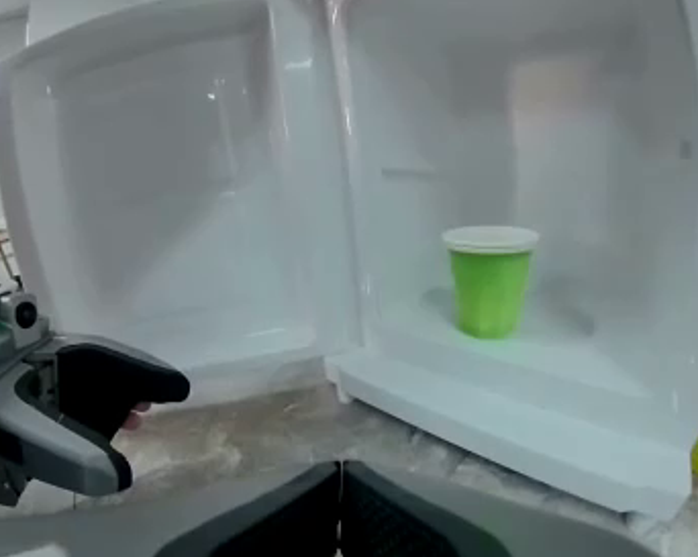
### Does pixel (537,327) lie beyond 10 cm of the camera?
yes

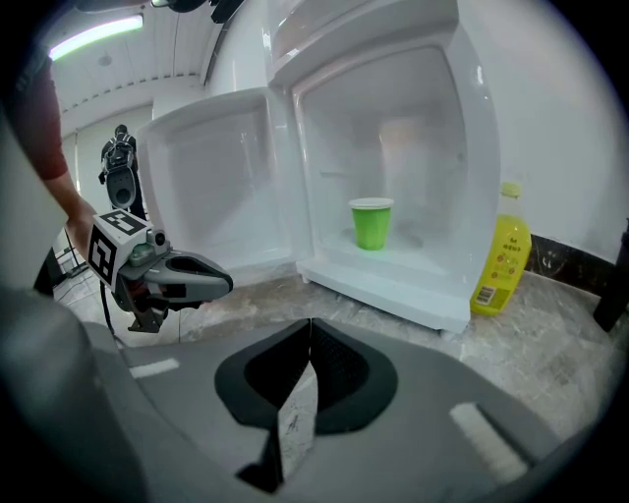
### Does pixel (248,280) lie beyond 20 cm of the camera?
yes

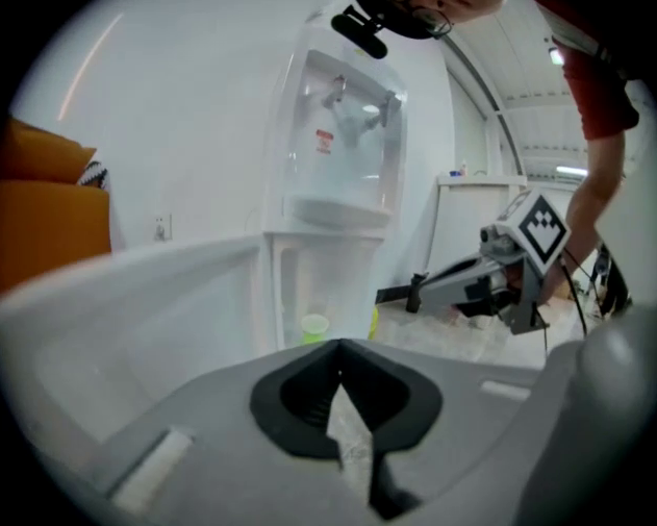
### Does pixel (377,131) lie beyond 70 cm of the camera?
no

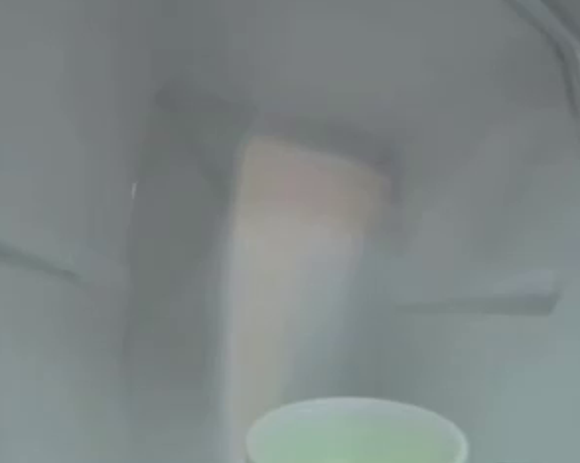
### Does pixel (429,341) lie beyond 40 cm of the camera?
no

